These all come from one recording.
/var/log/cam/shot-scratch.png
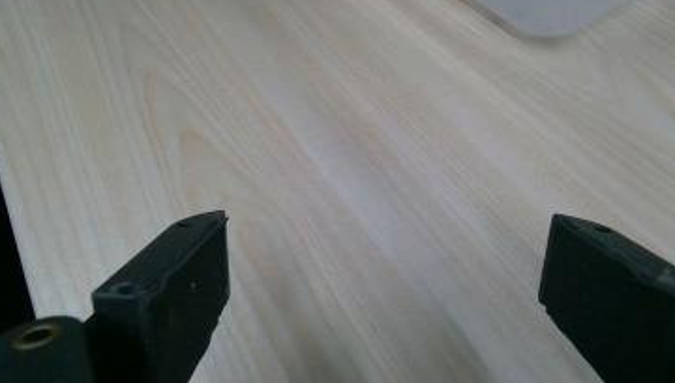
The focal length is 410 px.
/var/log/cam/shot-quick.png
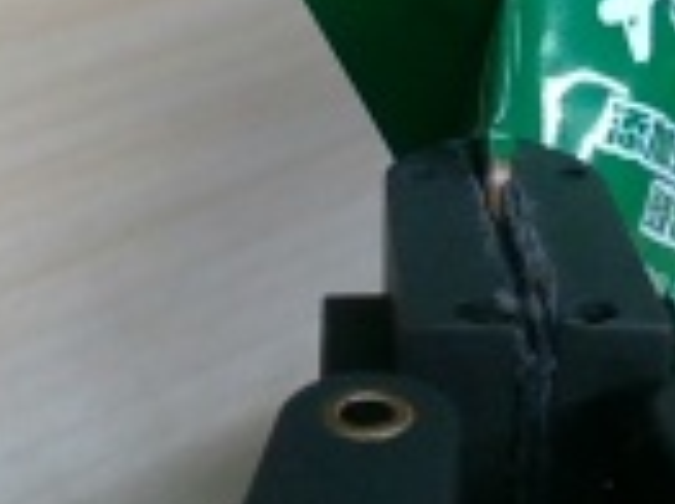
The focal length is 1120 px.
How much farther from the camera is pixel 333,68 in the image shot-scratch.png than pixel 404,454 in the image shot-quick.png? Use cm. 12.1 cm
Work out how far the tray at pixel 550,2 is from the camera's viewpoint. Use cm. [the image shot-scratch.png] 20.9 cm
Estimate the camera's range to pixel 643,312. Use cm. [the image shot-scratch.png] 6.4 cm
